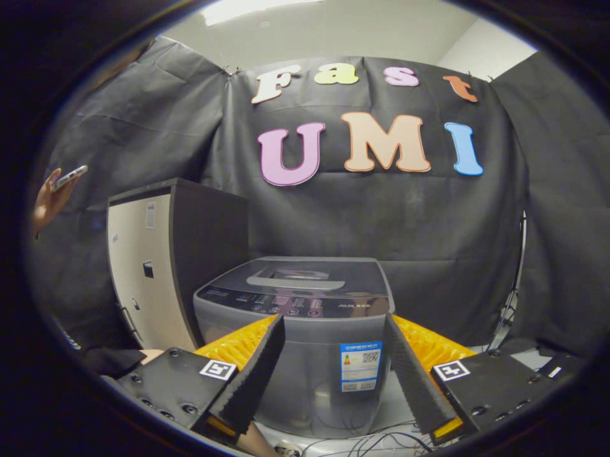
which nearer the surface at (223, 124) vs the surface at (431, 235): surface at (431, 235)
the surface at (460, 140) ↔ the surface at (264, 151) distance (centimetres): 87
camera-nearest of the surface at (376, 103) and the surface at (240, 198): surface at (240, 198)
